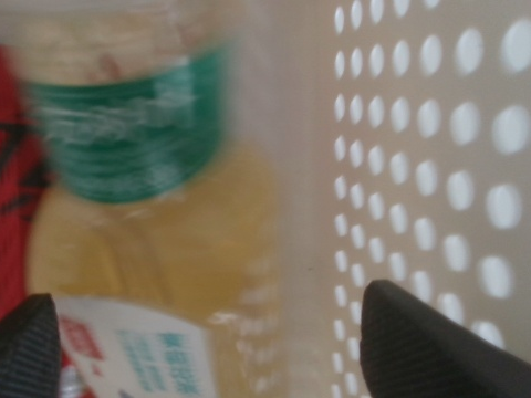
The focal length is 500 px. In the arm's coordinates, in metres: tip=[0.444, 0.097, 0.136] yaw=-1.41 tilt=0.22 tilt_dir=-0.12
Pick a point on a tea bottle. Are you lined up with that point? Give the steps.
Tea bottle: at (164, 210)
Spot straight below the gripper: (197, 250)
Error right in the picture ≈ -0.013 m
Error up in the picture ≈ 0.015 m
Picture right, in the arm's axes = (cos(yaw), sin(yaw)) = (cos(-1.41), sin(-1.41)) = (0.160, -0.987)
Picture up, in the arm's axes = (-sin(yaw), cos(yaw)) = (0.987, 0.160)
Move = error right * picture right + error up * picture up = -0.013 * (0.160, -0.987) + 0.015 * (0.987, 0.160) = (0.013, 0.015) m
Goal = tip + move = (0.444, 0.097) + (0.013, 0.015) = (0.457, 0.112) m
Distance to move = sqrt(0.013^2 + 0.015^2) = 0.01985 m
Lined up (within 0.02 m)? 0.01985 < 0.02, so yes
